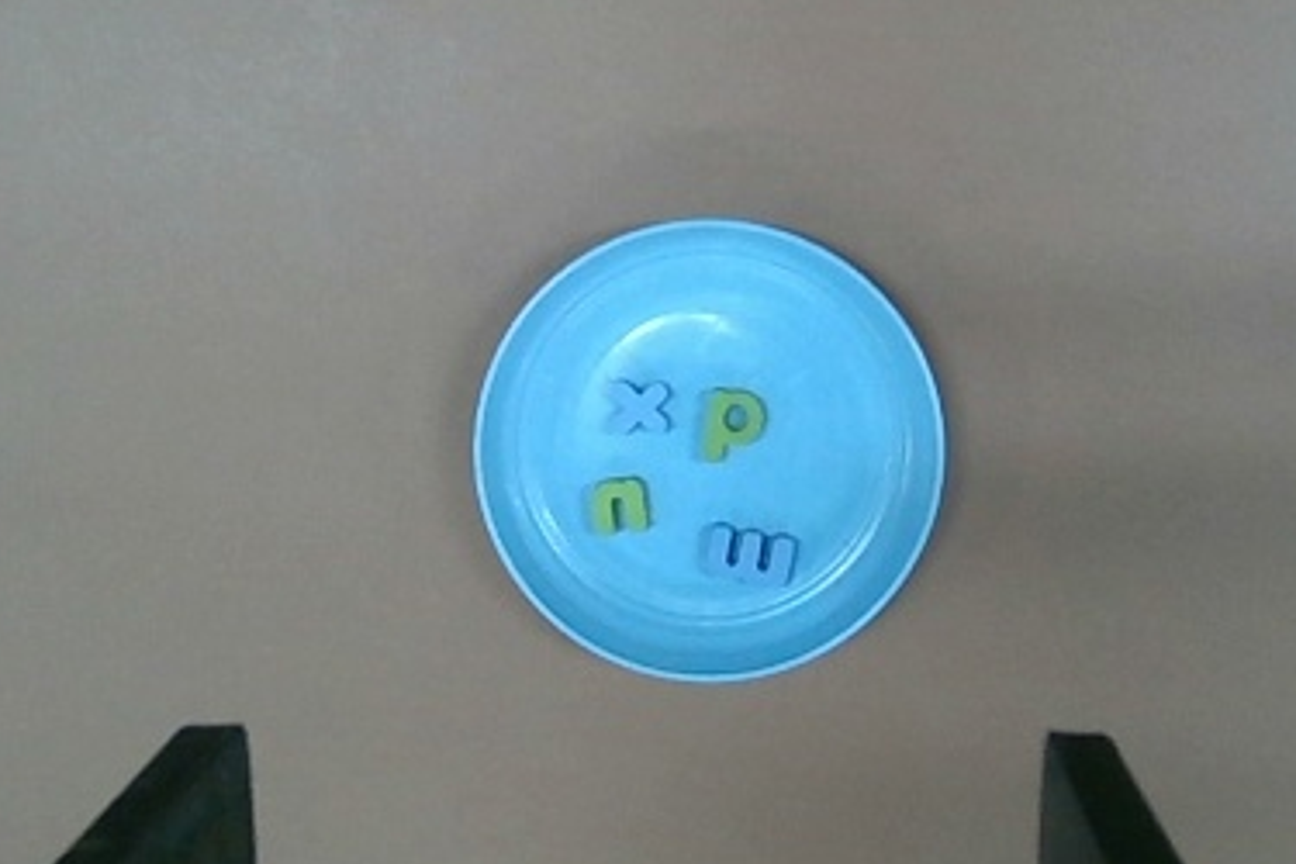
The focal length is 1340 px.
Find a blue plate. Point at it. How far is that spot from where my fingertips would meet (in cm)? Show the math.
Where the fingertips would meet: at (645, 808), depth ≈ 16.4 cm
Blue plate: at (724, 305), depth ≈ 58.5 cm
Forward = object depth - fingertip depth = 58.5 - 16.4 = 42.1 cm
Right of the fingertips ≈ 0.8 cm
Down from the fingertips ≈ -6.0 cm
Total distance = sqrt(forward^2 + right^2 + down^2) = sqrt(42.1^2 + 0.8^2 + (-6.0)^2) = 42.5 cm
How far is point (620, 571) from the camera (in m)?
0.59
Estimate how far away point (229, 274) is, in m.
0.59
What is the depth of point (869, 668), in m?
0.61
